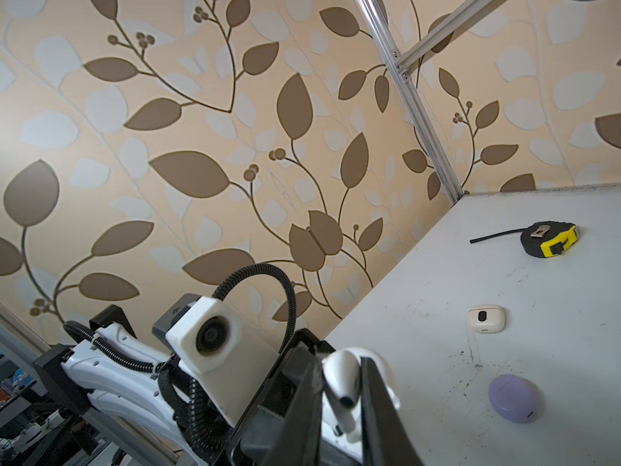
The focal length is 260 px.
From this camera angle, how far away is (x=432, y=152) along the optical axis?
2.597 feet

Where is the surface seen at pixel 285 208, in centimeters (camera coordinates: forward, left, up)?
(67.0, 6.0, 5.9)

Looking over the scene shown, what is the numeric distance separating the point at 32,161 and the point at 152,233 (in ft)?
0.69

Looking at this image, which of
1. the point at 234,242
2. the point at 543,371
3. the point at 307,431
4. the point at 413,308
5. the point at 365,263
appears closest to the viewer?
the point at 307,431

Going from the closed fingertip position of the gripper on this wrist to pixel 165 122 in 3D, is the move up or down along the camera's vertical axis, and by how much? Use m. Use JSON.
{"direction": "up", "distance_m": 0.264}

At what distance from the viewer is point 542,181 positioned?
1.907 feet

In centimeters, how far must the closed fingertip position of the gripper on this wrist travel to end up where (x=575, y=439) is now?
33.4

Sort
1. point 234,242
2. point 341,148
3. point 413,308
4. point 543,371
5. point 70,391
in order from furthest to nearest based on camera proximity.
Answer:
1. point 341,148
2. point 234,242
3. point 413,308
4. point 70,391
5. point 543,371

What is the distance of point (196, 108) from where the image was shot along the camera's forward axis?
0.59 metres

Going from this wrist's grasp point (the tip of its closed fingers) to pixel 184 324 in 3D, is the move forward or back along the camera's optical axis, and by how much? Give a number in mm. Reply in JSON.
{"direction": "forward", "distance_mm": 70}

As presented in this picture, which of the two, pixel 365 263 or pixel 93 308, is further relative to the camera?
pixel 365 263

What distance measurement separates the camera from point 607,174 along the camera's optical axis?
1.523 ft

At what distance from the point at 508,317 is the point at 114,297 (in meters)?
0.73

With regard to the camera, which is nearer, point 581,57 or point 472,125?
point 581,57

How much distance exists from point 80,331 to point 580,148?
0.92 meters

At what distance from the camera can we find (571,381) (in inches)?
10.92

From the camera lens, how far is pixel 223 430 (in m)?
0.20

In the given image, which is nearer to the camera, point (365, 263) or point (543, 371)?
point (543, 371)

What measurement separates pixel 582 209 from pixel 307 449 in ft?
2.17

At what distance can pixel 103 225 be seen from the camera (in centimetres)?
55.3

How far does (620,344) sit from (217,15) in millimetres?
860

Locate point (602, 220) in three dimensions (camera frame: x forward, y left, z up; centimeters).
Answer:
(40.4, -51.5, 2.0)

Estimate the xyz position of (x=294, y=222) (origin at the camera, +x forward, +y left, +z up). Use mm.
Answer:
(680, 38, 27)

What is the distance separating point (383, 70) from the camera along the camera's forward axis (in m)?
0.73

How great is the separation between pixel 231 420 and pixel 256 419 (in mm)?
27

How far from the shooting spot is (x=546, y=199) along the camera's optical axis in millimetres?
530

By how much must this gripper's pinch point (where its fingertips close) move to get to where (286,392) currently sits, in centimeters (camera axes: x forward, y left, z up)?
(9.4, 2.7, -5.6)
